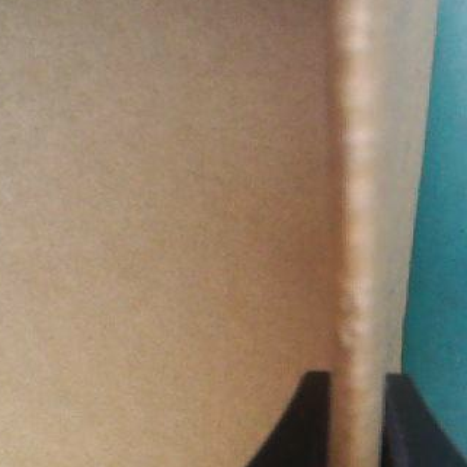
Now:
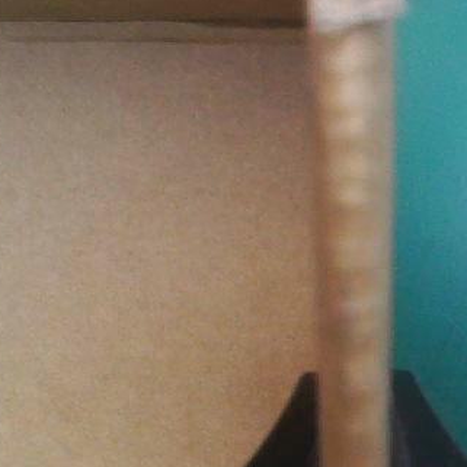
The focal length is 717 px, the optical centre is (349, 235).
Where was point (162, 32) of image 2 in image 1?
out of view
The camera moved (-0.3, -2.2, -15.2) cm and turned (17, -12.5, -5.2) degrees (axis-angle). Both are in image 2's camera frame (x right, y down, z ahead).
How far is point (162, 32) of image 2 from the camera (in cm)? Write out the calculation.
Same point in image 1: out of view, so can't triangulate
Estimated depth: about 17.8 cm
